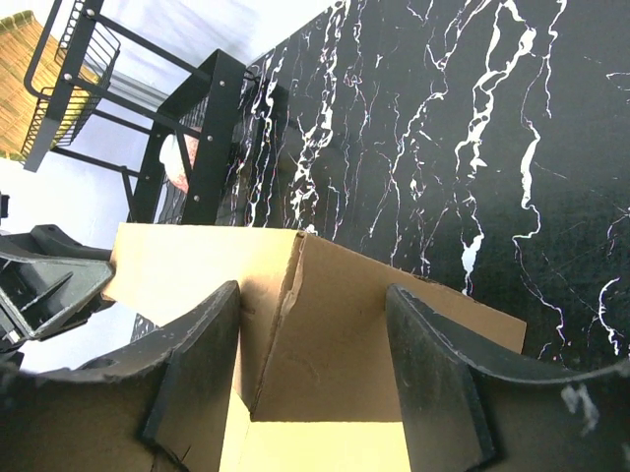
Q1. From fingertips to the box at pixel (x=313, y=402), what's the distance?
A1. about 4.0 centimetres

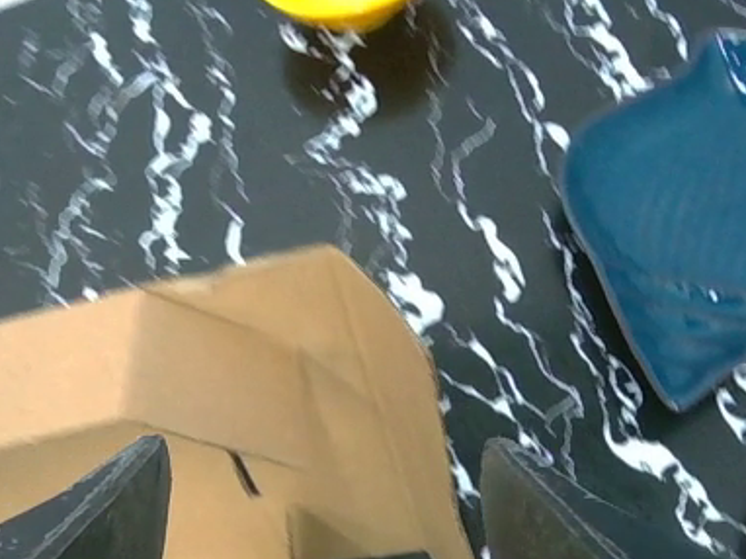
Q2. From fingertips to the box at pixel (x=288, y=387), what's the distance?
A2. about 11.3 centimetres

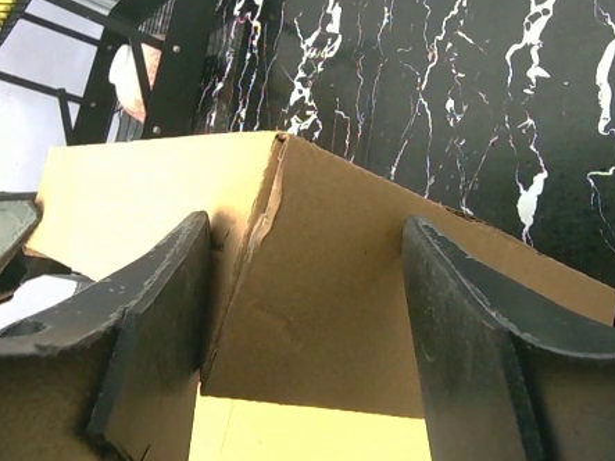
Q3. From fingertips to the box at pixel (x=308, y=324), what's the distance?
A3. about 2.7 centimetres

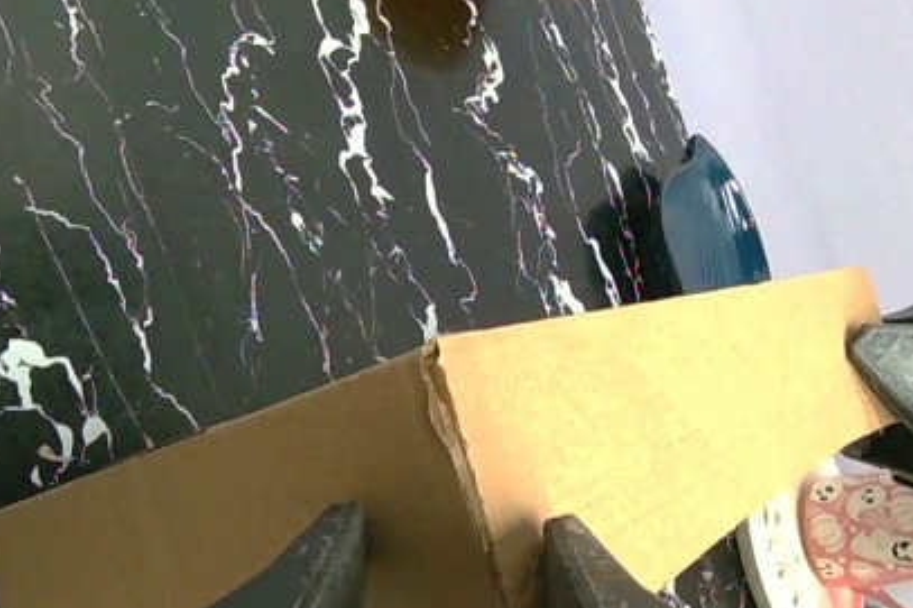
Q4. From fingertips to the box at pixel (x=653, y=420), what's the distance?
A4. about 5.7 centimetres

